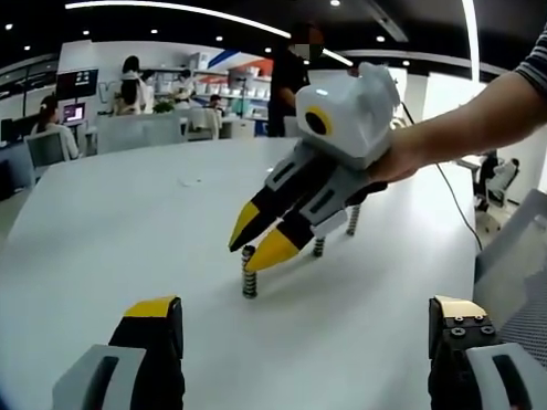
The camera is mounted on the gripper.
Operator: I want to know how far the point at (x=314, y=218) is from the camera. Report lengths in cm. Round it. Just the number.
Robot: 19
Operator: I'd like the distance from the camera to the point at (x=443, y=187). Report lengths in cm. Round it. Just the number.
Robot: 75
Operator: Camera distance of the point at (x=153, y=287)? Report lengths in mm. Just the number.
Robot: 219
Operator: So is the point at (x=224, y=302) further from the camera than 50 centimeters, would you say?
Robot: No.
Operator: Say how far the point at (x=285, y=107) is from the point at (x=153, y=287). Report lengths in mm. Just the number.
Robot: 1490
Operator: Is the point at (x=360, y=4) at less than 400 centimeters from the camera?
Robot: Yes.
